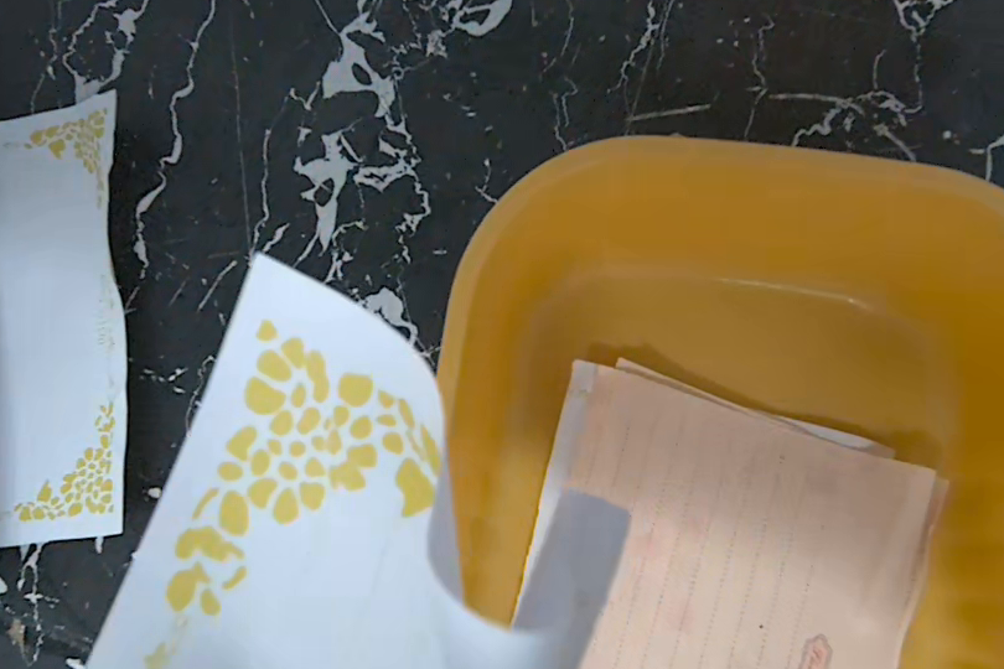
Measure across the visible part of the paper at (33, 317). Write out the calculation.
True size ~ 14.5 cm
Edges: (12, 120), (57, 538)
Size in the image = sqrt((57 - 12)**2 + (538 - 120)**2) = 420 px
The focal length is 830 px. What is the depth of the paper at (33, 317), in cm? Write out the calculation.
Distance from the camera = focal length * true size / size in the image = 830 * 14.5 / 420 = 28.7 cm
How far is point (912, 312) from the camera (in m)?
0.251
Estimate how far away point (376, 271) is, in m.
0.287
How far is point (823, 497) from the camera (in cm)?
23.9
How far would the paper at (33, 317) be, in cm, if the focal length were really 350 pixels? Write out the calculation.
Distance from the camera = focal length * true size / size in the image = 350 * 14.5 / 420 = 12.1 cm
